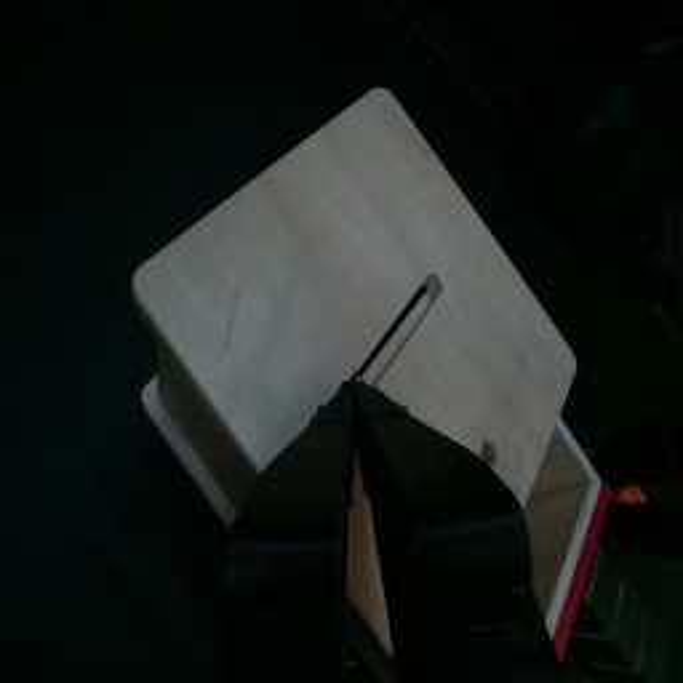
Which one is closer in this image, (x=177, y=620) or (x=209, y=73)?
(x=177, y=620)

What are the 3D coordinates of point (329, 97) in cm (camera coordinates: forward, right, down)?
(35.2, -1.1, -15.6)

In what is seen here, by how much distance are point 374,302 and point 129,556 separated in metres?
0.157

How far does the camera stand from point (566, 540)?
20.4 cm

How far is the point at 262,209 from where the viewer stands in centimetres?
16.6

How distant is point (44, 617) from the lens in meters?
0.190

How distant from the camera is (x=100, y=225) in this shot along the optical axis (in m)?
0.246

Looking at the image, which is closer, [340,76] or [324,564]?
[324,564]

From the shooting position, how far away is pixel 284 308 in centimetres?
15.9

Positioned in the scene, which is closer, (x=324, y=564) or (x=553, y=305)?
(x=324, y=564)

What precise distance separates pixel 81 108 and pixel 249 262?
187 mm

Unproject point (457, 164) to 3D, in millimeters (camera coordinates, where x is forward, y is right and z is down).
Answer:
(401, 110, -130)

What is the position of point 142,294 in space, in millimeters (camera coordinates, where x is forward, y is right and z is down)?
(140, -67, -12)

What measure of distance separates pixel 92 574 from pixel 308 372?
0.461ft

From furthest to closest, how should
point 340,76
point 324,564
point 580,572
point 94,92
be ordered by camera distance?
1. point 340,76
2. point 94,92
3. point 580,572
4. point 324,564

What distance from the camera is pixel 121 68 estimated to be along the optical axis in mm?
279

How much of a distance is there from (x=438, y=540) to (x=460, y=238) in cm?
15.3

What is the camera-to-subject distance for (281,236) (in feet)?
0.546

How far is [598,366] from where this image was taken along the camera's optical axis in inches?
16.02

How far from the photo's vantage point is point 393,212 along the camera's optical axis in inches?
7.57

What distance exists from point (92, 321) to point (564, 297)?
1.321 feet

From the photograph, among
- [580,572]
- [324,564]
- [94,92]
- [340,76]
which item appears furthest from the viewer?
[340,76]

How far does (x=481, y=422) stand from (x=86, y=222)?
23.3 centimetres
